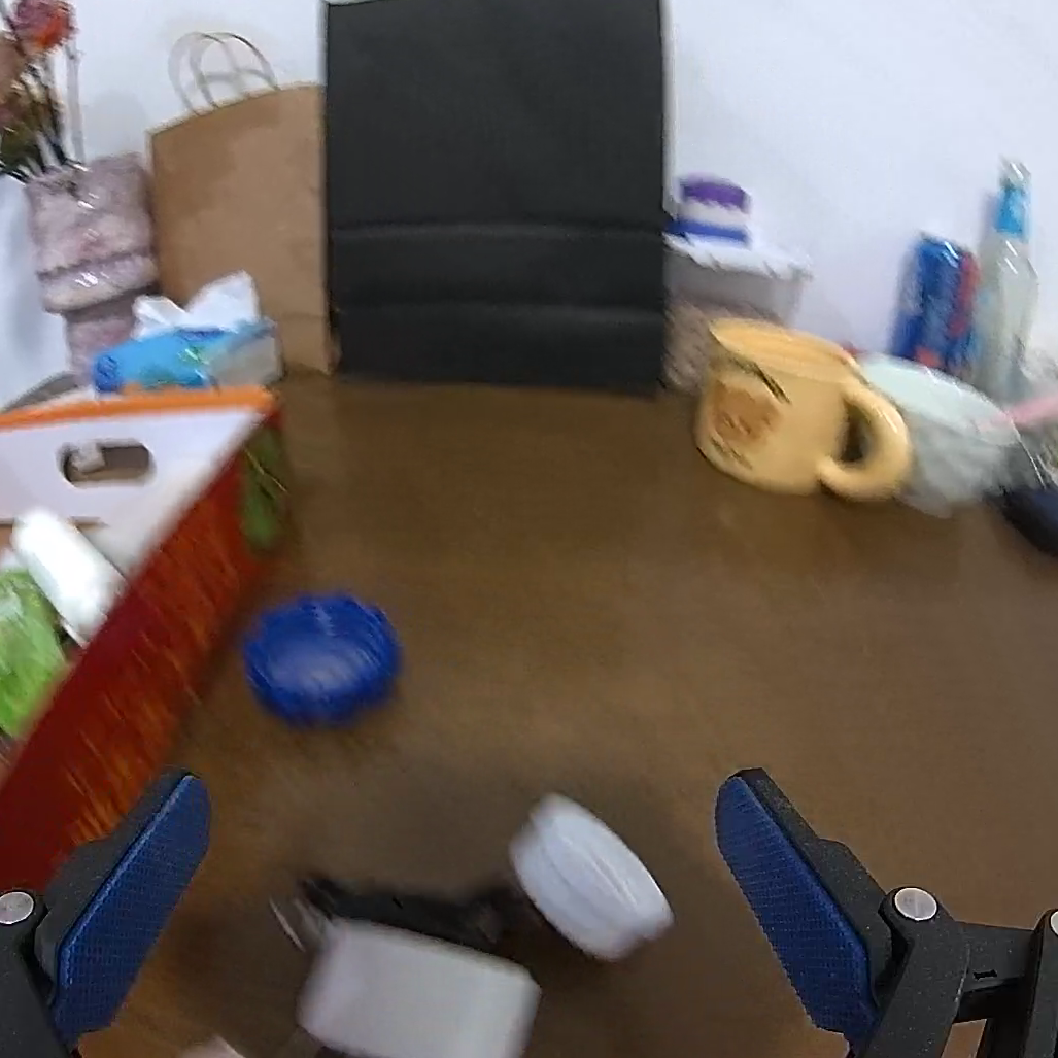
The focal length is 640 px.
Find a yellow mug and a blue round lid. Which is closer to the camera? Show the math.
Yellow mug: pixel (793, 420), depth ≈ 31.1 cm
Blue round lid: pixel (320, 658), depth ≈ 22.1 cm
Comparison: 22.1 < 31.1
Closer to the camera: blue round lid
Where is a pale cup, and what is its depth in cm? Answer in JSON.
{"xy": [948, 447], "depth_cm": 28.0}
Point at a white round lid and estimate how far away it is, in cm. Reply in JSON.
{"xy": [588, 873], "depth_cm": 13.1}
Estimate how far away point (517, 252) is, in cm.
40.9
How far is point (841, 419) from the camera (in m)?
0.312
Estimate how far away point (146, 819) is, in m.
0.086
